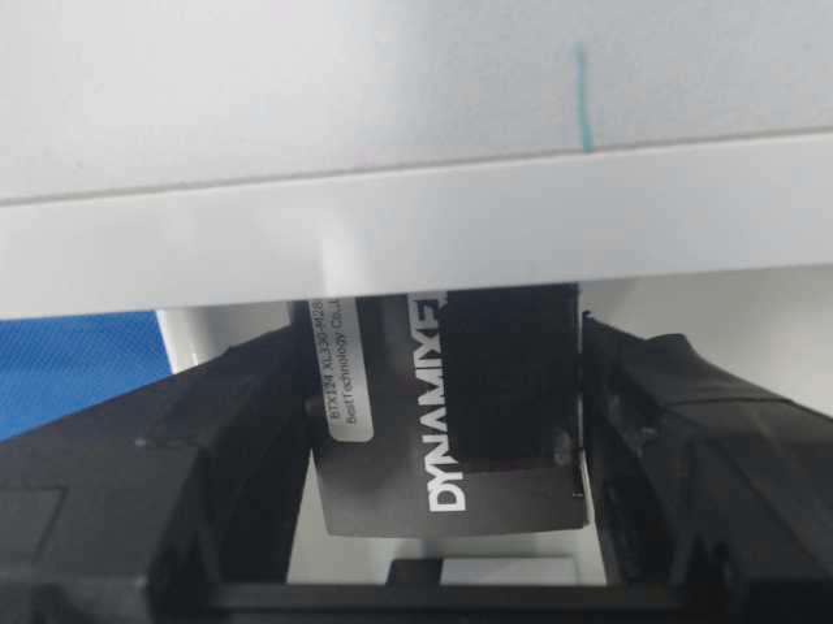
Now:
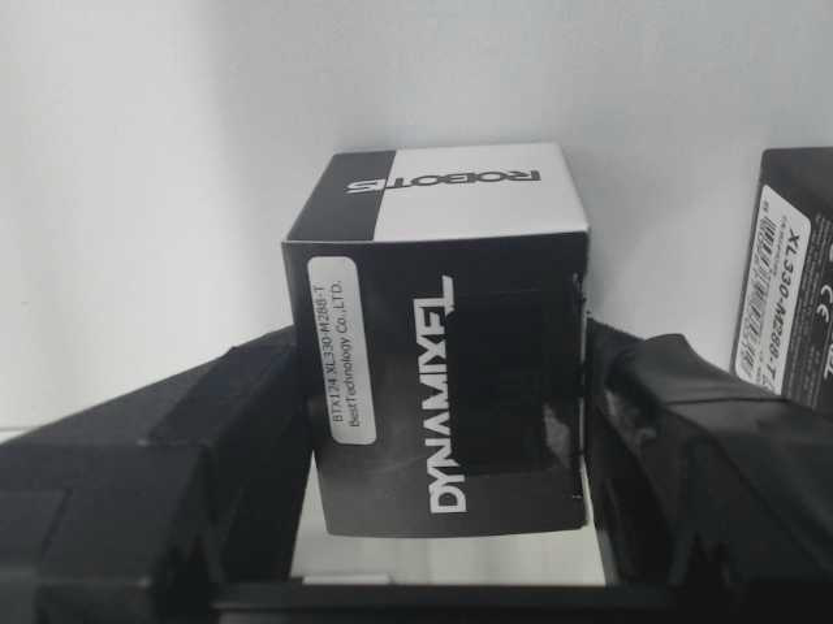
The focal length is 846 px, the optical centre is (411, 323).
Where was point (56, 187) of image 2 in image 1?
out of view
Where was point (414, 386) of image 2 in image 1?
moved
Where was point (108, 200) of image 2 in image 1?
out of view
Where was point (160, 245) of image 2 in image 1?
out of view
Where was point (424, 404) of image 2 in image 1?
moved
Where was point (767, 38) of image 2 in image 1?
out of view
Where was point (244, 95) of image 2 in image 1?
out of view
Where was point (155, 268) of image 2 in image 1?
out of view
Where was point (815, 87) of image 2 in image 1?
out of view
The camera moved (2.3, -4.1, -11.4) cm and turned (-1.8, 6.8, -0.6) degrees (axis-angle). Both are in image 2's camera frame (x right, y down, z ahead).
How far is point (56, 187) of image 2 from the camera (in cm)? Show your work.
In image 1: out of view, so can't triangulate
Depth ≈ 18.9 cm
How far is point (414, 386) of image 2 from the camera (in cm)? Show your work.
In image 1: it moved, so can't triangulate
Depth ≈ 14.7 cm
